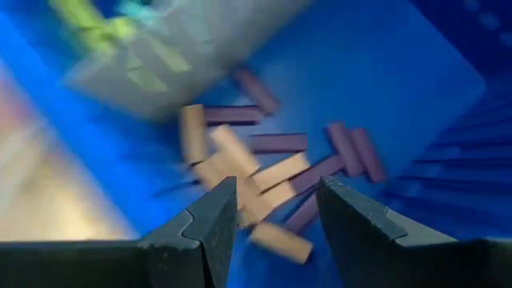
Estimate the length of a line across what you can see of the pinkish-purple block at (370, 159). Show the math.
Real size ≈ 7.5 cm
Edge pixels: (356, 129), (380, 181)
Size in the image = √((380 - 356)² + (181 - 129)²) = 57 px
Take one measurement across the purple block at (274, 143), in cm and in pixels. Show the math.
Real size ≈ 7.7 cm
Edge pixels: (249, 144), (306, 143)
Size in the image = √((306 - 249)² + (144 - 143)²) = 57 px
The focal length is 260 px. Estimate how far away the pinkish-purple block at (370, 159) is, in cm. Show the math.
Depth = focal length × real size / size in the image = 260 × 7.5 / 57 = 34.2 cm
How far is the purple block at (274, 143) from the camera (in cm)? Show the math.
Depth = focal length × real size / size in the image = 260 × 7.7 / 57 = 35.1 cm
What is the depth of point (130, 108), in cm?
25.3
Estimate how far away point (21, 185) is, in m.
0.307
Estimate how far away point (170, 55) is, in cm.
23.4
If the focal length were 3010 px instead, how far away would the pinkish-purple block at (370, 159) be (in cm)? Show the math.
Depth = focal length × real size / size in the image = 3010 × 7.5 / 57 = 396.1 cm
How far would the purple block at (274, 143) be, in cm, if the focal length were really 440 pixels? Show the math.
Depth = focal length × real size / size in the image = 440 × 7.7 / 57 = 59.4 cm
